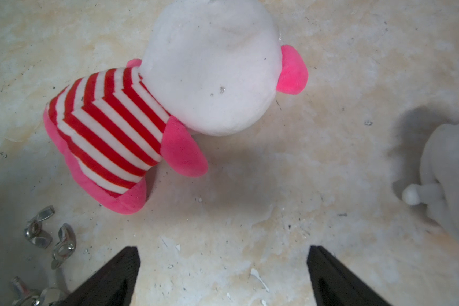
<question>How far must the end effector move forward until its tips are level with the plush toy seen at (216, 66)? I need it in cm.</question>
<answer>6.1</answer>
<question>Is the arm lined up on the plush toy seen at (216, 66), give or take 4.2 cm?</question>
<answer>no</answer>
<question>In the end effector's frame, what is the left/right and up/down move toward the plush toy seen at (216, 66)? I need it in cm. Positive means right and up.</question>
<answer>-0.1, 8.3</answer>
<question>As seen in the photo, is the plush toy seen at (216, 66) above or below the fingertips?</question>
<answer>above</answer>
